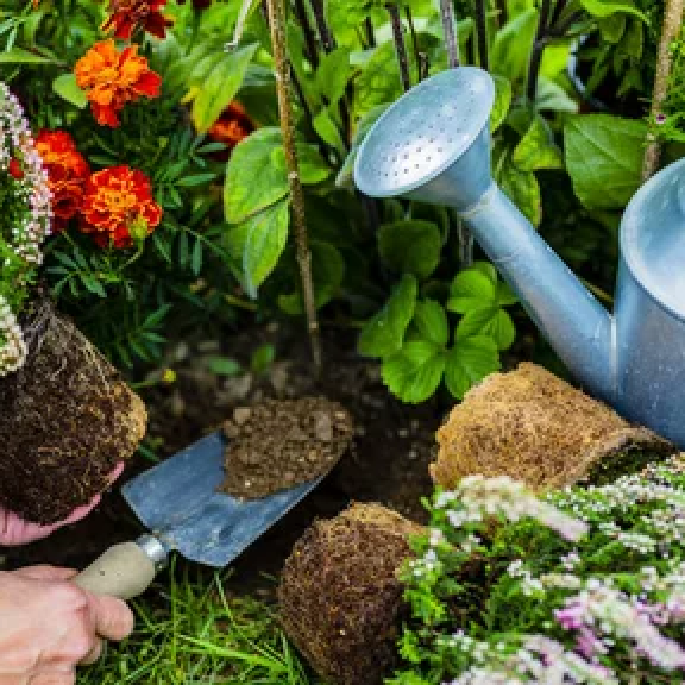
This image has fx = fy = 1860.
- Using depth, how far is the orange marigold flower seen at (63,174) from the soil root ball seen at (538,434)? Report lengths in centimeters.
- About 32.8 cm
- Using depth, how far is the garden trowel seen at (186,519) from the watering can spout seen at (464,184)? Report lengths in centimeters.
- About 30.6 cm
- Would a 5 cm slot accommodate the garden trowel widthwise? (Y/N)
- N
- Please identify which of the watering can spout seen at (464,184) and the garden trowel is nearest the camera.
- The watering can spout
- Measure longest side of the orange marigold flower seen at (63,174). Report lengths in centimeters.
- About 6.0 cm
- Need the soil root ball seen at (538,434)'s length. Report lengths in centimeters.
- About 14.2 cm
